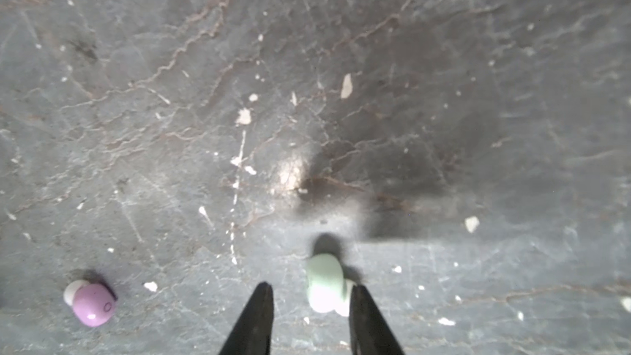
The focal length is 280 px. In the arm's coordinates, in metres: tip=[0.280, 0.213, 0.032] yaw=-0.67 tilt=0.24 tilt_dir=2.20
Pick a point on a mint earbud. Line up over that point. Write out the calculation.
Mint earbud: pixel (323, 285)
Going straight down, the gripper lands at: (322, 245)
Error right in the image ≈ 0.002 m
Error up in the image ≈ -0.011 m
Image right, in the arm's axes = (cos(yaw), sin(yaw)) = (cos(-0.67), sin(-0.67)) = (0.784, -0.621)
Image up, in the arm's axes = (-sin(yaw), cos(yaw)) = (0.621, 0.784)
Move = error right · image right + error up · image up = 0.002 · (0.784, -0.621) + (-0.011) · (0.621, 0.784) = (-0.005, -0.010) m
Target = tip + move = (0.280, 0.213) + (-0.005, -0.010) = (0.275, 0.203) m
Length of the move = √((-0.005)² + (-0.010)²) = 0.011 m
Already lined up (within 0.02 m)? 0.011 < 0.02, so yes
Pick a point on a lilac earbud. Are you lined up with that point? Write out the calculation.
Lilac earbud: pixel (93, 305)
Going straight down, the gripper lands at: (322, 245)
Error right in the image ≈ -0.119 m
Error up in the image ≈ -0.052 m
Image right, in the arm's axes = (cos(yaw), sin(yaw)) = (cos(-0.67), sin(-0.67)) = (0.784, -0.621)
Image up, in the arm's axes = (-sin(yaw), cos(yaw)) = (0.621, 0.784)
Move = error right · image right + error up · image up = -0.119 · (0.784, -0.621) + (-0.052) · (0.621, 0.784) = (-0.126, 0.033) m
Target = tip + move = (0.280, 0.213) + (-0.126, 0.033) = (0.154, 0.246) m
Length of the move = √((-0.126)² + 0.033²) = 0.130 m
Lined up (within 0.02 m)? 0.130 ≥ 0.02, so no
